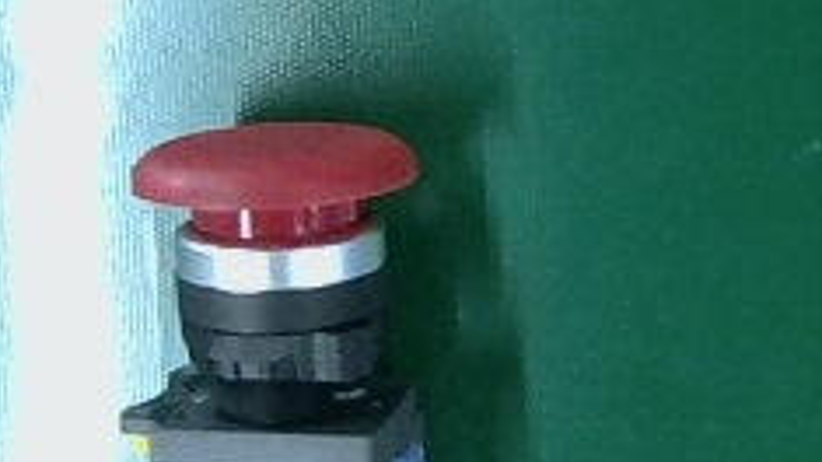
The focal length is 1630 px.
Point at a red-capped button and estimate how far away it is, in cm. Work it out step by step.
Position in the image: (278, 180)
Endpoints: (134, 183), (407, 183)
Span in pixels = 407 - 134 = 273 px
Real span ~ 3.8 cm
Distance = focal length * real span / span in pixels = 1630 * 3.8 / 273 = 22.7 cm
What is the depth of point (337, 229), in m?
0.230
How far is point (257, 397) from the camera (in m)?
0.230
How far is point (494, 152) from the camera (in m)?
0.243
